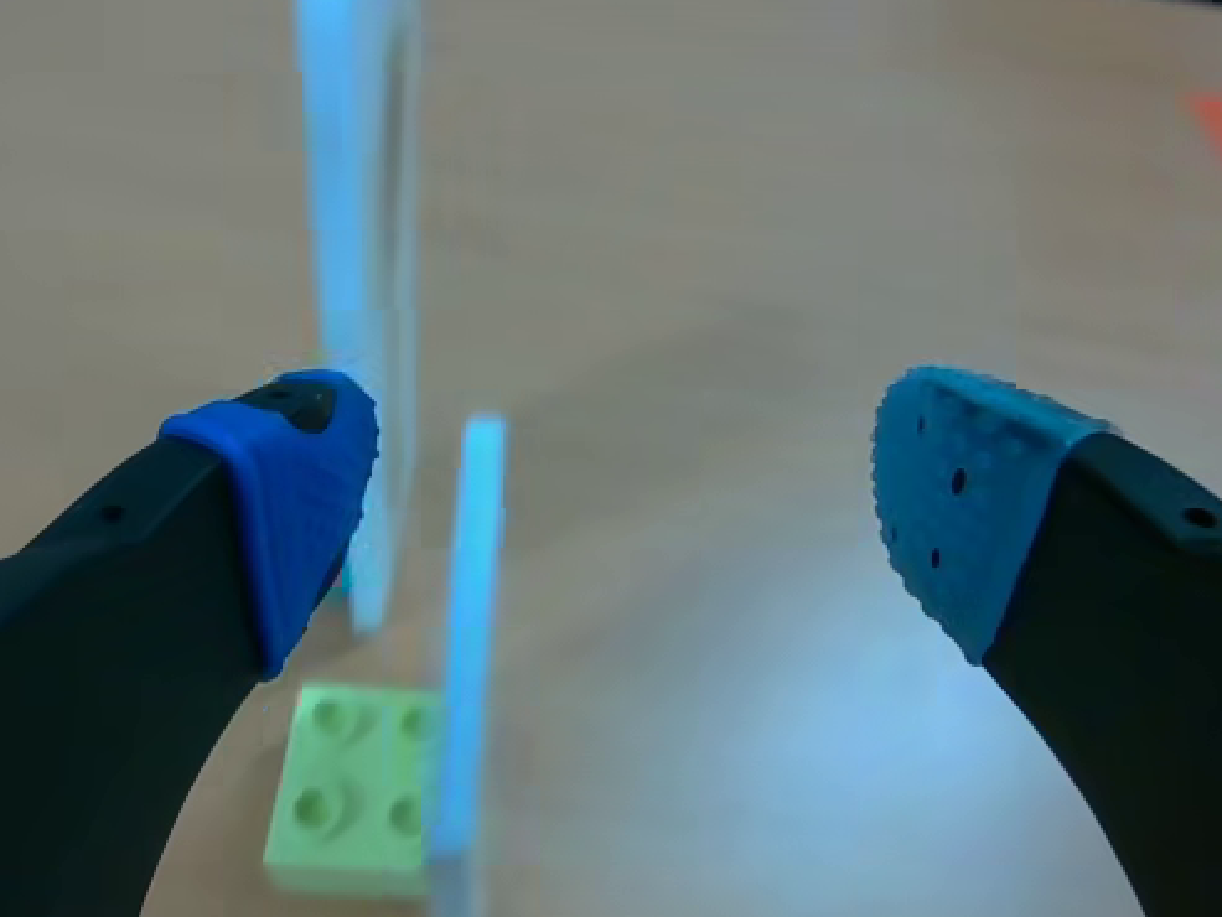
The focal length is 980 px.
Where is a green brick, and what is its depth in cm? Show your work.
Location: (348, 824)
Edge pixels: (342, 894), (359, 684)
Apparent size = √((359 - 342)² + (894 - 684)²) = 211 px
True size ≈ 3.6 cm
Distance from the camera = focal length × true size / apparent size = 980 × 3.6 / 211 = 16.7 cm
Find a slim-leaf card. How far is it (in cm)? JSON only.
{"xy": [370, 177], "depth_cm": 12.8}
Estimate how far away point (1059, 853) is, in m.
0.195
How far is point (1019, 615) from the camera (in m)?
0.107
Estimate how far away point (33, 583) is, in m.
0.075
